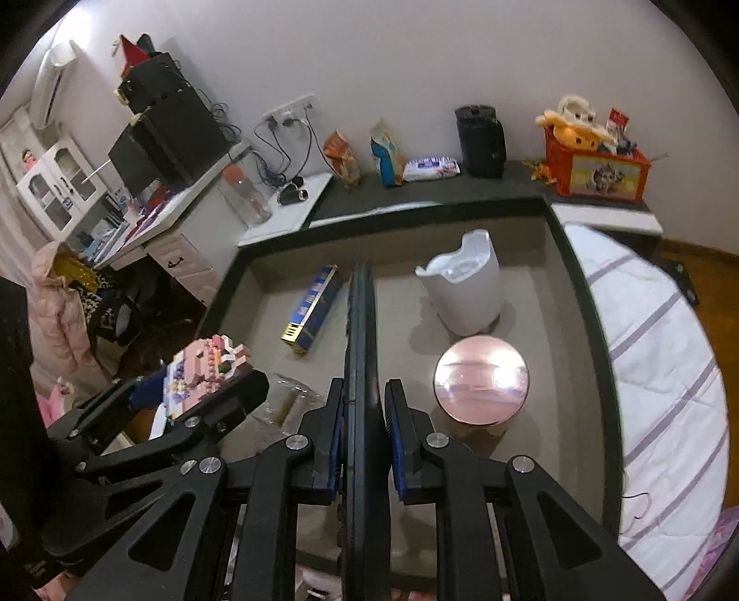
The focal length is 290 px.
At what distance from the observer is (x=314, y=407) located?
19.0 centimetres

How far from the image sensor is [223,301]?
0.782 feet

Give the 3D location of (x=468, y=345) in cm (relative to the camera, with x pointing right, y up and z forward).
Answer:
(5.0, -1.4, 13.0)

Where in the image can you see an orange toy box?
(601,171)

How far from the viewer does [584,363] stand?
122 millimetres

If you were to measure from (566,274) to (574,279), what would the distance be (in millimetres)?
14

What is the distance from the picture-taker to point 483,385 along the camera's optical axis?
11.6 cm

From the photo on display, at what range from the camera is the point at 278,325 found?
0.26 meters

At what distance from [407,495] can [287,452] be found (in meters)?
0.04

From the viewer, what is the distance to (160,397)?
0.14 m

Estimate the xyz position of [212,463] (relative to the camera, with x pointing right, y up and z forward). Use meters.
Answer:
(-0.042, -0.041, 0.064)

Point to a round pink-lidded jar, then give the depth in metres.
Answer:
[481,384], 0.116 metres

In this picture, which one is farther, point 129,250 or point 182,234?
point 129,250

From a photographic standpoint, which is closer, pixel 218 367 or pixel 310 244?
pixel 218 367

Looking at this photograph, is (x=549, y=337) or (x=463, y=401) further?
(x=549, y=337)

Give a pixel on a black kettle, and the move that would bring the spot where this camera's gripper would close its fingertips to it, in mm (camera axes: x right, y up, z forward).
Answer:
(481, 141), offset (341, 551, 542)

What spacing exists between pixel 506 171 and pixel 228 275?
908mm

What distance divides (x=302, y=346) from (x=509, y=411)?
16.0cm

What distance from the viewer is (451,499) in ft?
0.18

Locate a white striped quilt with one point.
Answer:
(661, 333)

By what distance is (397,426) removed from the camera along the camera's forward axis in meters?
0.09

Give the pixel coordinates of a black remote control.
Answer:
(360, 324)

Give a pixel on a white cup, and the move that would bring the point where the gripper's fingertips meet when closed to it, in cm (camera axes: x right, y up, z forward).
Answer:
[467,282], offset (5.8, 5.6, 2.6)
